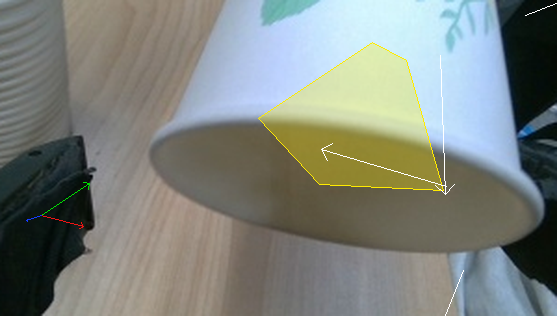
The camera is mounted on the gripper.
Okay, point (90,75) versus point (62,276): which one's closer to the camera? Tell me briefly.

Going with point (62,276).

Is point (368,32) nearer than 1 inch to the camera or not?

no

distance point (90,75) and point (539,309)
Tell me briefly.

Around 11.9 inches, point to point.

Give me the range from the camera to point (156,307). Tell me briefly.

About 7.3 inches from the camera.

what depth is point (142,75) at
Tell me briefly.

10.4 inches from the camera.

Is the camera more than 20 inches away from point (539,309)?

no

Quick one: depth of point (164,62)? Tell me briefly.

Approximately 10.9 inches.

